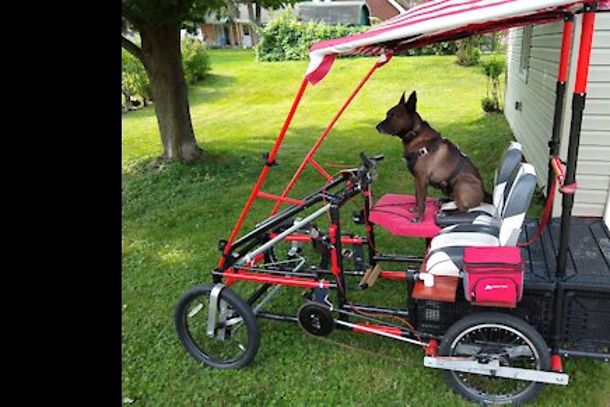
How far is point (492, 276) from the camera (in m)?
2.93
